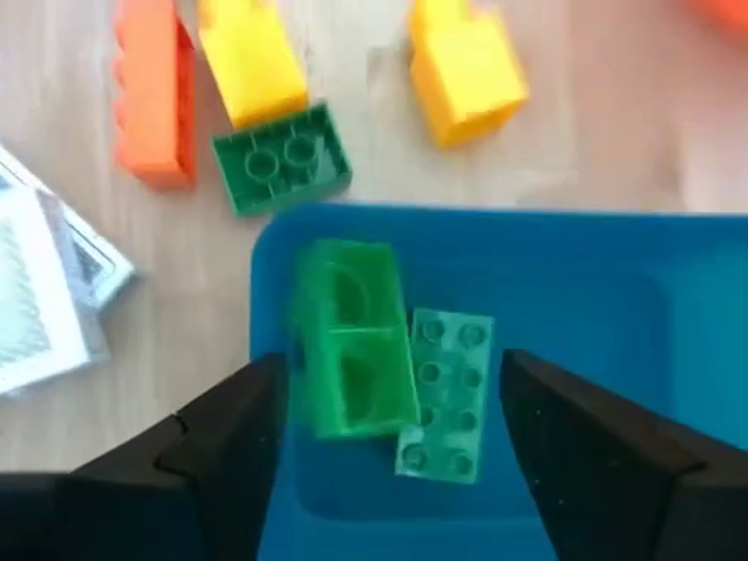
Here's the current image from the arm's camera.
keeping the gripper still, which horizontal direction in the frame should the teal tray @ [716, 359] go to line up with it?
Answer:
Left
Keeping the teal tray @ [716, 359] where it is, which way must the paler green brick @ [443, 412] be moved to reach it, right or left?
Answer:
Right
